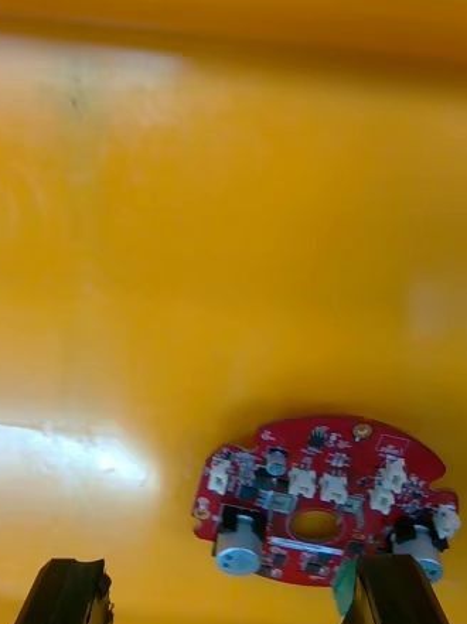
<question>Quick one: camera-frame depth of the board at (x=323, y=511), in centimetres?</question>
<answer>20.1 cm.</answer>
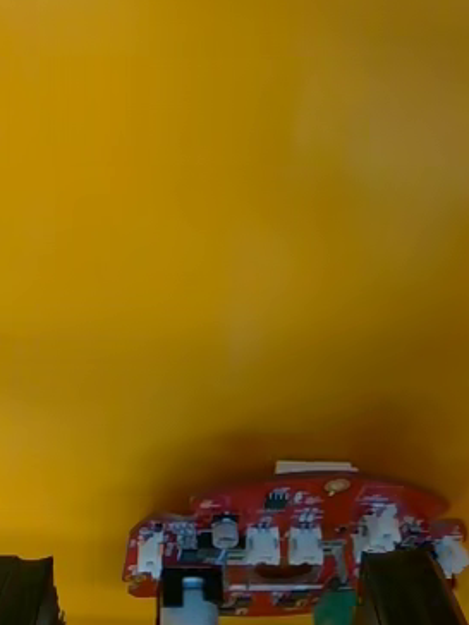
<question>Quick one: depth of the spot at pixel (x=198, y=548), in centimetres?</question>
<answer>17.9 cm.</answer>
